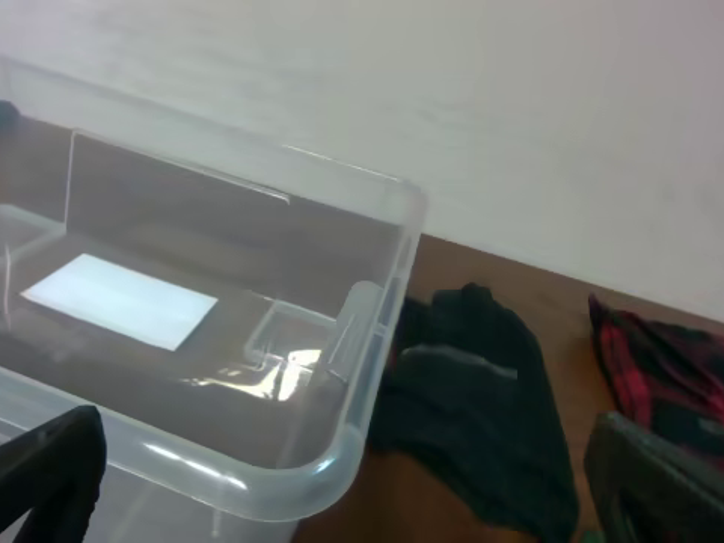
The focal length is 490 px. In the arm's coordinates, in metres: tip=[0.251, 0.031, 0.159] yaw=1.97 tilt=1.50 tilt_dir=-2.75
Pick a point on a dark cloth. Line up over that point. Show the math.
Dark cloth: at (466, 415)
Going straight down, the gripper lands: below the picture
Gap right in the picture ≈ 0.103 m
Gap up in the picture ≈ 0.163 m
Picture right, in the arm's axes = (cos(yaw), sin(yaw)) = (cos(1.97), sin(1.97)) = (-0.389, 0.921)
Picture up, in the arm's axes = (-sin(yaw), cos(yaw)) = (-0.921, -0.389)
Move = gap right * picture right + gap up * picture up = 0.103 * (-0.389, 0.921) + 0.163 * (-0.921, -0.389) = (-0.190, 0.031) m
New position = tip + move = (0.251, 0.031) + (-0.190, 0.031) = (0.061, 0.062) m
Distance to move = sqrt((-0.190)^2 + 0.031^2) = 0.193 m
Lined up to begin with (within 0.02 m)? 0.193 >= 0.02, so no
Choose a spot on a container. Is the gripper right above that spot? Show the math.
Container: at (134, 263)
Going straight down, the gripper lands: below the picture
Gap right in the picture ≈ -0.154 m
Gap up in the picture ≈ 0.295 m
Picture right, in the arm's axes = (cos(yaw), sin(yaw)) = (cos(1.97), sin(1.97)) = (-0.389, 0.921)
Picture up, in the arm's axes = (-sin(yaw), cos(yaw)) = (-0.921, -0.389)
Move = gap right * picture right + gap up * picture up = -0.154 * (-0.389, 0.921) + 0.295 * (-0.921, -0.389) = (-0.212, -0.257) m
New position = tip + move = (0.251, 0.031) + (-0.212, -0.257) = (0.039, -0.226) m
Distance to move = sqrt((-0.212)^2 + (-0.257)^2) = 0.333 m
Lined up (within 0.02 m)? 0.333 >= 0.02, so no
